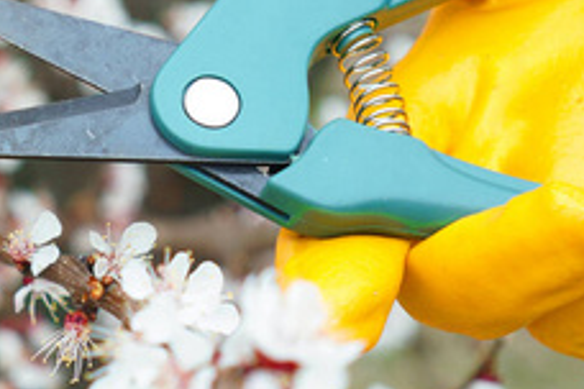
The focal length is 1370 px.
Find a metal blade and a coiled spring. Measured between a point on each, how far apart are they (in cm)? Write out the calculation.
Metal blade: pixel (57, 131), depth ≈ 27.2 cm
Coiled spring: pixel (370, 78), depth ≈ 28.1 cm
Gap across the image ≈ 6.4 cm
Depth gap = 28.1 - 27.2 = 0.9 cm
Distance = sqrt(gap across the image^2 + depth gap^2) = sqrt(6.4^2 + 0.9^2) = 6.5 cm
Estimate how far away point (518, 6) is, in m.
0.29
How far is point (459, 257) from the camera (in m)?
0.26
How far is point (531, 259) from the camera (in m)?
0.25
